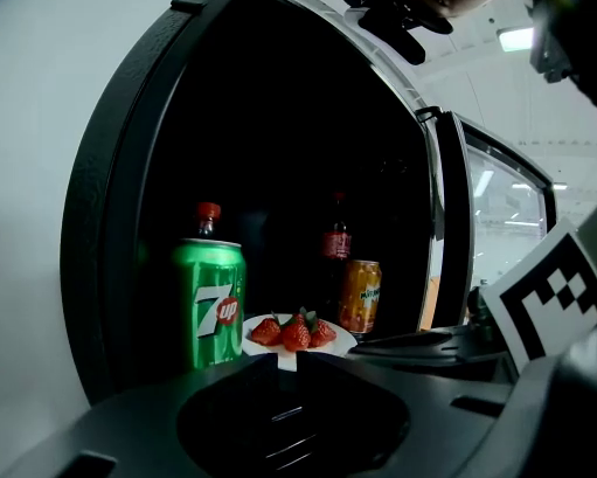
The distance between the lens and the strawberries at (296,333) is 17.5 centimetres.
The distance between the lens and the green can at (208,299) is 9.7 centimetres.
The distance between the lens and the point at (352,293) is 25.3 centimetres.
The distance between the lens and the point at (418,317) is 23.2 centimetres.
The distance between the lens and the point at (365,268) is 25.5 centimetres.
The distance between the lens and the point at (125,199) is 5.1 centimetres.
